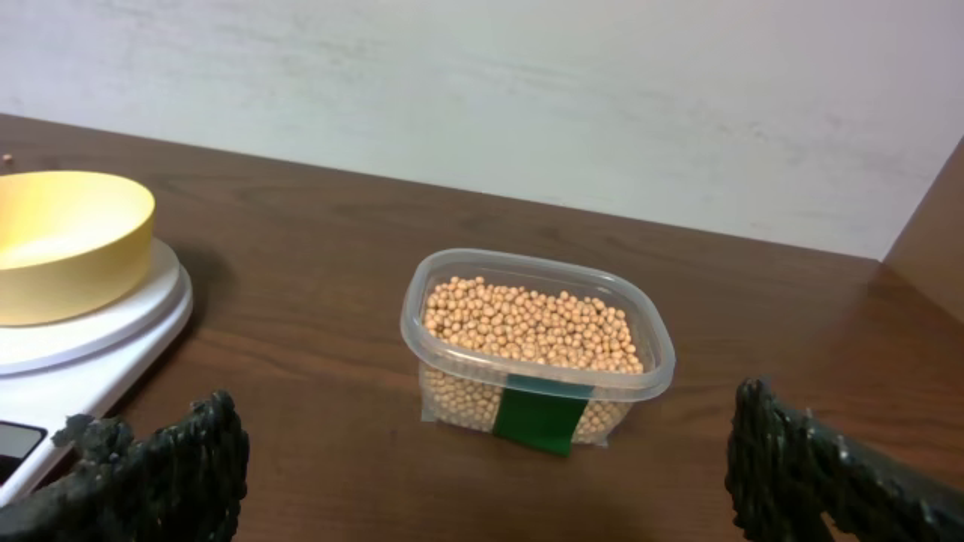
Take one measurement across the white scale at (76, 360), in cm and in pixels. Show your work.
Real span ≈ 5.9 cm
Edge pixels: (34, 327), (113, 404)
Span in pixels = √((113 - 34)² + (404 - 327)²) = 110 px
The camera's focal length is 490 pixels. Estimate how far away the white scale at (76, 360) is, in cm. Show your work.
Depth = focal length · real span / span in pixels = 490 · 5.9 / 110 = 26.3 cm
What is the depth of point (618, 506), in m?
0.270
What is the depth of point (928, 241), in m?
0.605
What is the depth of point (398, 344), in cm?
35.7
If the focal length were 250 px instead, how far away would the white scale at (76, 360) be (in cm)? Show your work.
Depth = focal length · real span / span in pixels = 250 · 5.9 / 110 = 13.4 cm
